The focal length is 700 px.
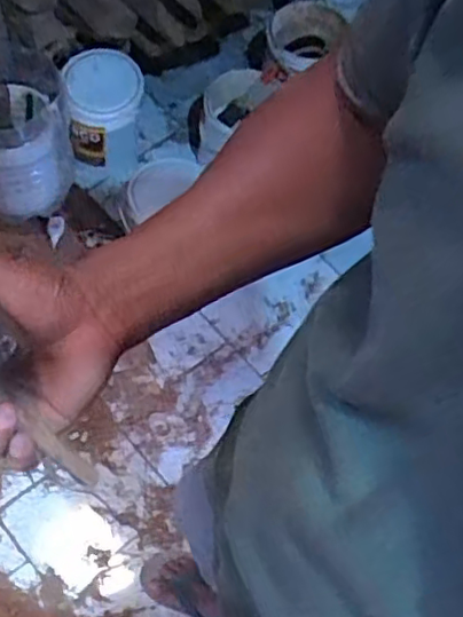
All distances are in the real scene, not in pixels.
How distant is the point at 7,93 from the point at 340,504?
1.390 m

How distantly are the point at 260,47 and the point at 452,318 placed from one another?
183.6cm

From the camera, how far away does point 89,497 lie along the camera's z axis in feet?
4.343

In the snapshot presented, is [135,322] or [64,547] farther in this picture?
[64,547]

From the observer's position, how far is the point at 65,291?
0.418 meters

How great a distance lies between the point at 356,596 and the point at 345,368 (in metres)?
0.100

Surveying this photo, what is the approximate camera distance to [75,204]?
5.394 ft

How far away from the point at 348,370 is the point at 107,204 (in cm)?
141.9

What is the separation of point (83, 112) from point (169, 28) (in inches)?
9.50

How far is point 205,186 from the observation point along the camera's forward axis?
1.506 feet

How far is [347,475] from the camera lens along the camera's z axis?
0.307 meters

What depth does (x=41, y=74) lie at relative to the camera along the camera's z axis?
151.3 cm

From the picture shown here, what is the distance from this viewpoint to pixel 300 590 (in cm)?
33.6

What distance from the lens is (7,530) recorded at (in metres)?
1.267

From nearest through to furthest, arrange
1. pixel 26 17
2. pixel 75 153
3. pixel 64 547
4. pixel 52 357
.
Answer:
pixel 52 357 < pixel 64 547 < pixel 26 17 < pixel 75 153

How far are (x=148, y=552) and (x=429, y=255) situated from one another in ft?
3.836

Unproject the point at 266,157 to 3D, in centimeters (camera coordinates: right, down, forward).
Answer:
(1.7, -8.5, 43.7)

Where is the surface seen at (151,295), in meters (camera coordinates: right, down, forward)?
(-0.051, -0.006, 0.442)

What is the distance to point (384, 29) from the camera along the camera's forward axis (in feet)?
1.183

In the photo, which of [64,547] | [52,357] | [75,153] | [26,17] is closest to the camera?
[52,357]

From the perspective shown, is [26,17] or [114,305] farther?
[26,17]

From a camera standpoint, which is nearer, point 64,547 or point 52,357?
point 52,357

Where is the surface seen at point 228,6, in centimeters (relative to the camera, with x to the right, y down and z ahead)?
(-2.2, -63.1, 163.9)
